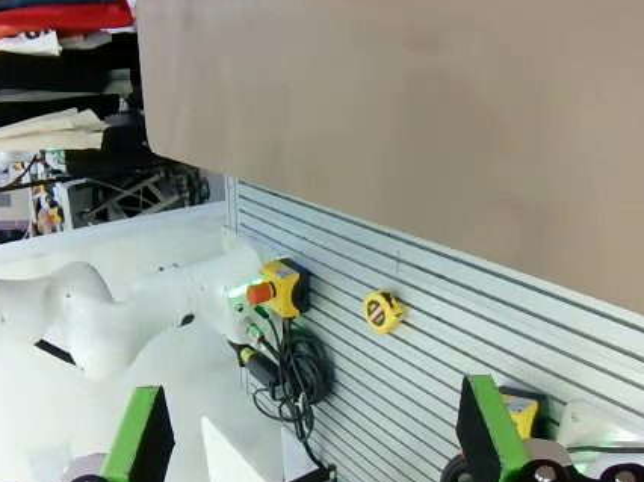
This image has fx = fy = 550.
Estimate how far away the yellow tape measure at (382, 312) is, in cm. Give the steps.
Actual size ~ 5.7 cm
Endpoints: (371, 295), (393, 327)
Size in pixels = sqrt((393 - 371)**2 + (327 - 295)**2) = 39 px
Distance = focal length * actual size / size in pixels = 550 * 5.7 / 39 = 80.4 cm
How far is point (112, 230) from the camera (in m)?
2.101
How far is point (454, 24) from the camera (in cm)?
42.1
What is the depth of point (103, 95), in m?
1.862
